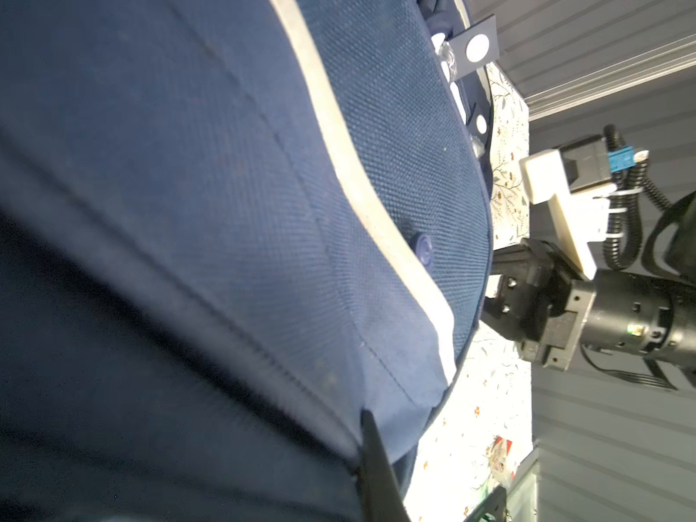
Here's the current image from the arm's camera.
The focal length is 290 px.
Pixel 419,147 has a depth from the camera of 5 inches.
Of pixel 273,39 and pixel 539,192, the camera is closer to pixel 273,39.
Pixel 282,104 and pixel 419,147 sit about 3 inches from each other.
The distance from the camera to pixel 663,336 is 8 inches.
The offset in depth of pixel 573,468 relative to pixel 680,317 is 17 inches.
Measured in 3D, the distance from pixel 680,317 to pixel 573,468 is 24 inches.
The straight-line distance between pixel 273,39 and pixel 663,336 is 11 inches.
